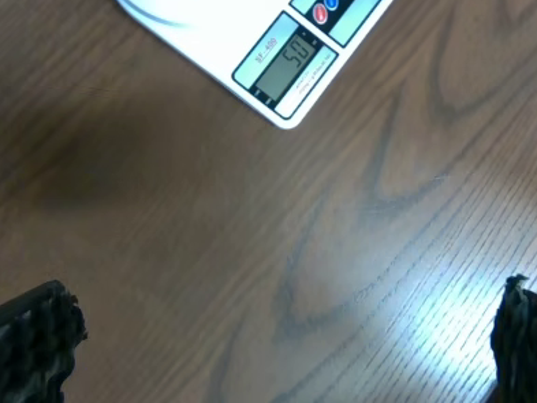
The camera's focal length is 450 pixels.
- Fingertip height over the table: 249 millimetres
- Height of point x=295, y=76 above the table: 17 millimetres
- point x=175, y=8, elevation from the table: 39 millimetres
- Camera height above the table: 348 millimetres
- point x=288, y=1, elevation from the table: 22 millimetres
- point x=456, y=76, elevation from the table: 0 millimetres
